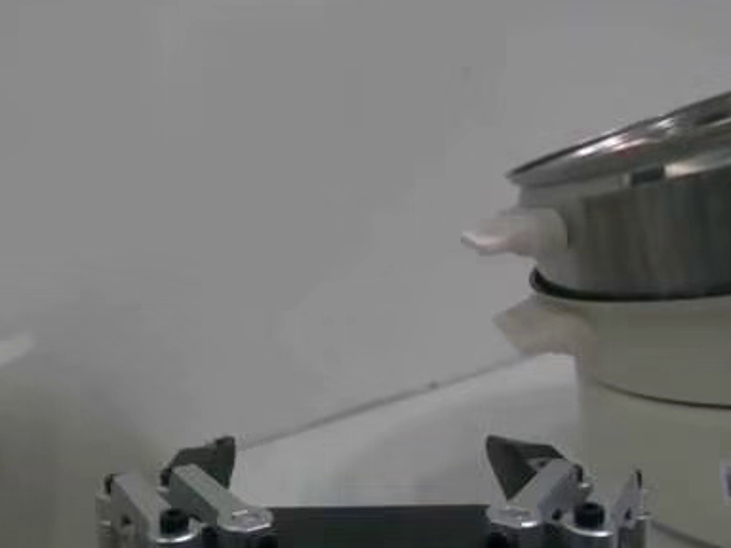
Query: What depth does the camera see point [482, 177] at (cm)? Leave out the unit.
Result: 69.2
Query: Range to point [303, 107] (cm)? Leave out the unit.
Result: 67.9
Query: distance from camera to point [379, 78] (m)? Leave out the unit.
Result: 0.677
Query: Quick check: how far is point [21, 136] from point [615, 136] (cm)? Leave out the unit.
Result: 60.1
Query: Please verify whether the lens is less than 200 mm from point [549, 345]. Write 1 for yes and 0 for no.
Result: 0
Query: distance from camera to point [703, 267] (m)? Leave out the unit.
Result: 0.280
